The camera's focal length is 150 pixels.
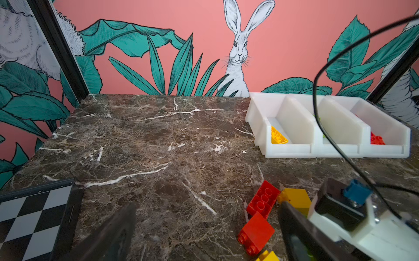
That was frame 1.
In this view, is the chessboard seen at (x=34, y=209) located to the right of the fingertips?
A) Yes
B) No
B)

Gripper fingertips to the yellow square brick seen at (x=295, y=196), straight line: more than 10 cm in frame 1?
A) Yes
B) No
A)

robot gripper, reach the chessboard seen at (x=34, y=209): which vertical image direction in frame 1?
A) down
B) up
A)

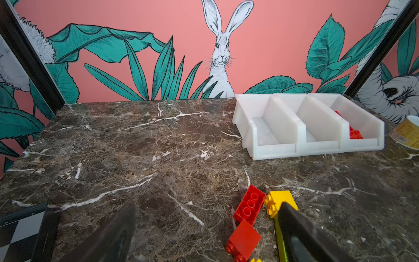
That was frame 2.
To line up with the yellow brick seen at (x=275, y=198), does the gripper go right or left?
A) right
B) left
A)

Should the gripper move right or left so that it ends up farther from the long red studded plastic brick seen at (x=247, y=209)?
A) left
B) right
A)

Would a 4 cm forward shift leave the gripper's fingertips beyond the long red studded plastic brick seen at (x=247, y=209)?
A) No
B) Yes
A)

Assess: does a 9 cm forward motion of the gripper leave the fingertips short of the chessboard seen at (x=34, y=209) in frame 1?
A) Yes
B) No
B)

